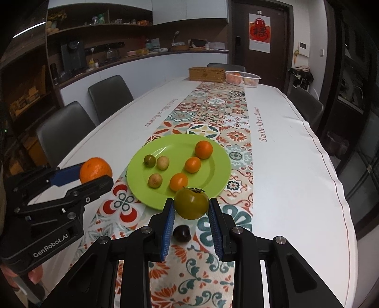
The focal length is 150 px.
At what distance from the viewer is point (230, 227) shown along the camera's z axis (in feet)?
0.271

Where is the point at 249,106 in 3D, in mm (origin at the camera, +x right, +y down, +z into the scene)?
(259, -257, 586)

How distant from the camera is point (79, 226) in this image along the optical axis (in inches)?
2.74

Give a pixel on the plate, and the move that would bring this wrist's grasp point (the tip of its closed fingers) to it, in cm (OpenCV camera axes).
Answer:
(213,171), offset (4.3, -2.1, 16.8)

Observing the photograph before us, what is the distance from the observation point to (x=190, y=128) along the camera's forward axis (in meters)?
0.447

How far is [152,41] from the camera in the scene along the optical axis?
1688mm

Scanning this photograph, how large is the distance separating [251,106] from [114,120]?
59.6 centimetres

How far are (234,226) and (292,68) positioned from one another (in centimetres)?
239.5

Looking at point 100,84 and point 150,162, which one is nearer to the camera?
point 150,162

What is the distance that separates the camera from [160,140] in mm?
369

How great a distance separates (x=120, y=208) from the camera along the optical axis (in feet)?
0.822

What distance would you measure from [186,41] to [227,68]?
3.903ft

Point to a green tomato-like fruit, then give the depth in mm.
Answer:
(192, 204), 106 mm

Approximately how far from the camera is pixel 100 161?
0.435 feet

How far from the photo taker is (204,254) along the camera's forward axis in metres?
0.189

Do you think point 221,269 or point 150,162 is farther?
point 150,162

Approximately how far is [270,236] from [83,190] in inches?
10.50

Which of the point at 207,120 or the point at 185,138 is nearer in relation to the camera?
the point at 185,138

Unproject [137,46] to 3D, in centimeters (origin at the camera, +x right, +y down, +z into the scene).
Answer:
(-82.8, -178.7, 160.2)
